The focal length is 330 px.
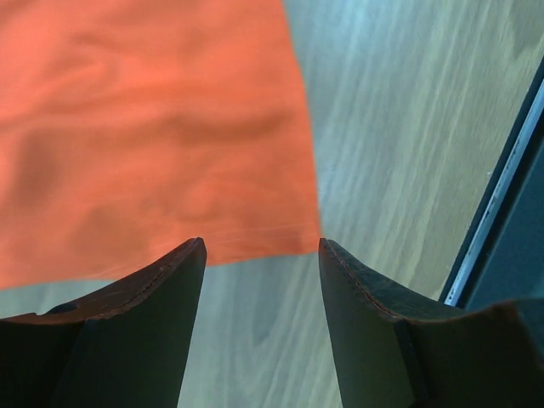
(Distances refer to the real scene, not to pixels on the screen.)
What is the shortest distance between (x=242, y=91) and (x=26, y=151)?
10.8 cm

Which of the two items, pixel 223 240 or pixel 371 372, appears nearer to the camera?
pixel 371 372

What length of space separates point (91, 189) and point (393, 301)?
15.3 centimetres

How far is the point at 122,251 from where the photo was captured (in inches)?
7.08

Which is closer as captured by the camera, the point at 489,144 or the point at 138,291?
the point at 138,291

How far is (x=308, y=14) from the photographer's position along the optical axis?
149mm

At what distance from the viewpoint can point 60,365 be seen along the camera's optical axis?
0.05 metres

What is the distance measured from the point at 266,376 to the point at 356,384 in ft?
0.50

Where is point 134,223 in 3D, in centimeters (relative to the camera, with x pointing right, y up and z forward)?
(-7.4, -0.8, 17.5)

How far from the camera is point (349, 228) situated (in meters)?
0.19

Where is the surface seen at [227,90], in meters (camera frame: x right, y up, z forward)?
(-0.022, 0.056, 0.157)

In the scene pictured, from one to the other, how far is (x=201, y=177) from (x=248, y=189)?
0.081ft

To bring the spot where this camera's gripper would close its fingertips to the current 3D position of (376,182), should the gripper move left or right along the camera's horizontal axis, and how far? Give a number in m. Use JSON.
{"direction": "right", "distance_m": 0.061}

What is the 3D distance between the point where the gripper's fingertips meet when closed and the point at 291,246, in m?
0.04

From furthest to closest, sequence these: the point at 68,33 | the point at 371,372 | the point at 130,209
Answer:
the point at 130,209 > the point at 68,33 > the point at 371,372

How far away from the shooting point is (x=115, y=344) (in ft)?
0.22

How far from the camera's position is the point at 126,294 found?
0.08 m

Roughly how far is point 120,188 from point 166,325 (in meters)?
0.10

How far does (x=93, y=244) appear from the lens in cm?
17.7

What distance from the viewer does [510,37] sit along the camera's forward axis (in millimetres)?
161

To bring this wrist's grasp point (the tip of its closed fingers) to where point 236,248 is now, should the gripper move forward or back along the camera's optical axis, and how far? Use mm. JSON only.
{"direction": "forward", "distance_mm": 36}

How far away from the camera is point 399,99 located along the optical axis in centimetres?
16.6

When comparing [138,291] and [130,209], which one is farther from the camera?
[130,209]

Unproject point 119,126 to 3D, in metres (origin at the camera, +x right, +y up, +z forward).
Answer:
(-0.074, 0.039, 0.158)

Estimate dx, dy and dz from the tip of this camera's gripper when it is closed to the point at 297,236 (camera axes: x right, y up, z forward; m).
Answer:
(0.019, 0.001, 0.037)

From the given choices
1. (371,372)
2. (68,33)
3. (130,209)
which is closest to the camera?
(371,372)
